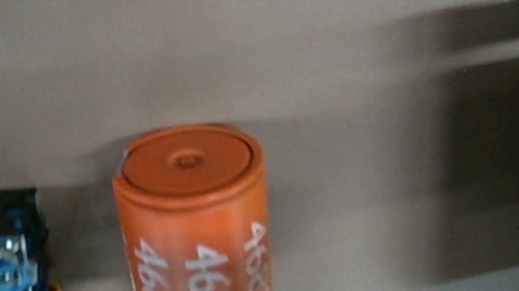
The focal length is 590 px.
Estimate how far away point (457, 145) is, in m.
0.213
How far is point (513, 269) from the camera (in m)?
0.243
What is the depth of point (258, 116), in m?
0.196
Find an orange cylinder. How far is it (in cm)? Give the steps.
Location: (190, 181)
Edges: (131, 270), (269, 261)
Size in pixels = √((269 − 131)² + (270 − 261)²) = 138 px
Physical size ≈ 4.1 cm
Distance = focal length × physical size ÷ size in pixels = 590 × 4.1 ÷ 138 = 17.5 cm
